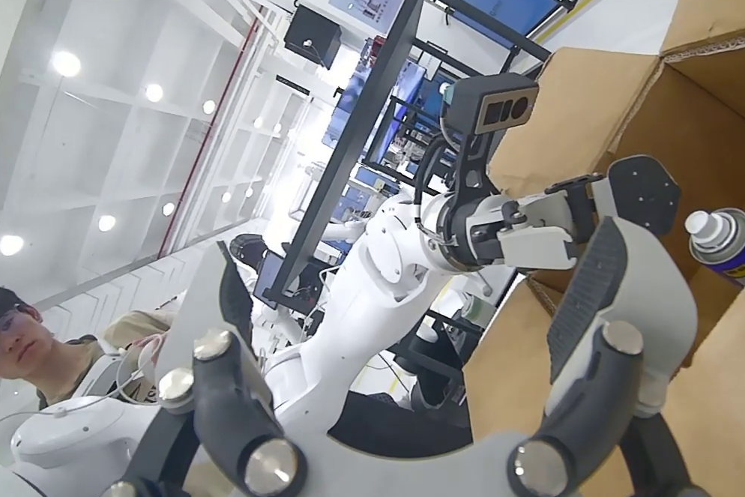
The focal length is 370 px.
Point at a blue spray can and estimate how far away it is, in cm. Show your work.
Location: (734, 246)
Edge pixels: (706, 268), (744, 211)
Size in pixels = √((744 - 706)² + (268 - 211)²) = 69 px
Real size ≈ 4.5 cm
Depth = focal length · real size / size in pixels = 370 · 4.5 / 69 = 24.1 cm
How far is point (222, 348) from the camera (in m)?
0.076
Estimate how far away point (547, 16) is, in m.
3.340
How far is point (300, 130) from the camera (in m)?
5.369
